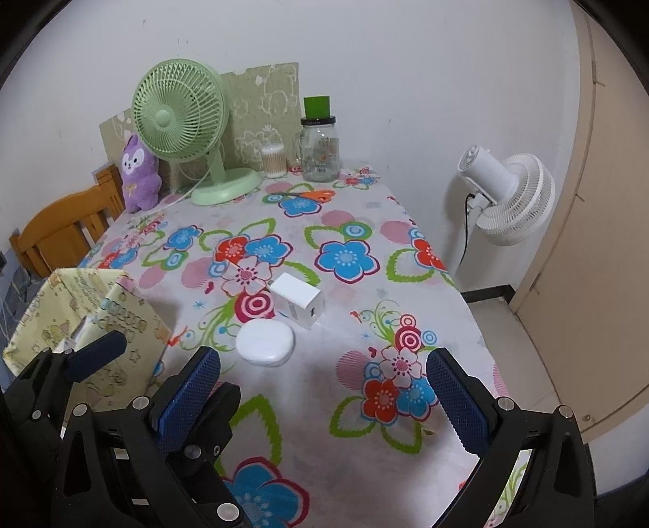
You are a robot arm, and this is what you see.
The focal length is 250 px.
Compute the position of the white floor fan relative to the camera in meters. Axis convention: x right, y up, z forward.
(0.474, 0.189, 0.469)
